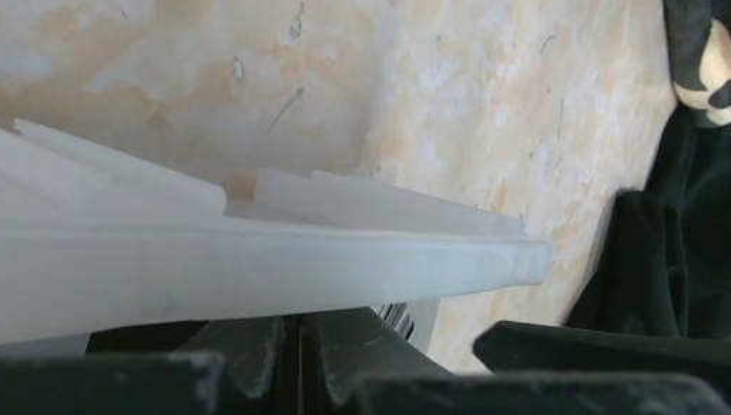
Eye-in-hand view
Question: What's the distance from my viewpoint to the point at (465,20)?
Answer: I'd estimate 24.8 cm.

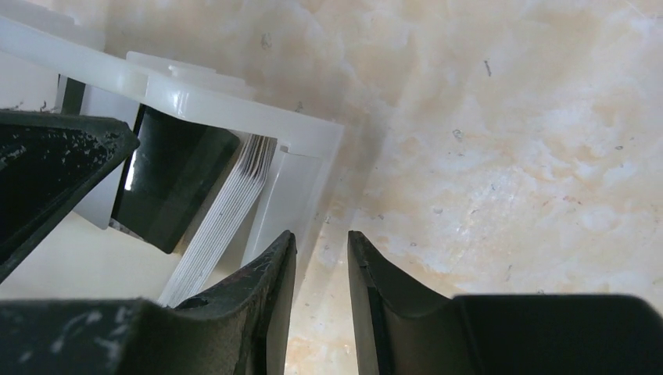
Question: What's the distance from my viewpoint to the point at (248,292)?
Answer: I'd estimate 8.0 cm.

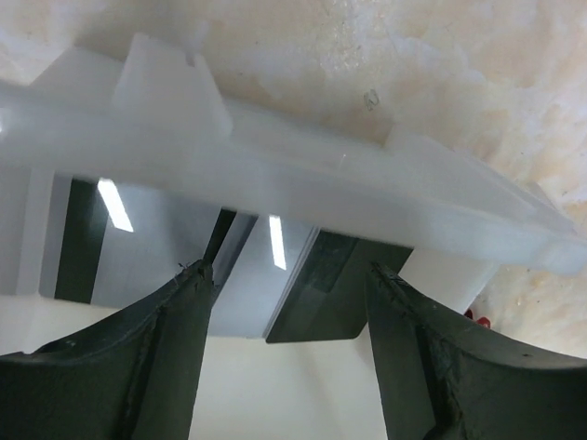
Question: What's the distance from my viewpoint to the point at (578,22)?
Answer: I'd estimate 15.4 cm.

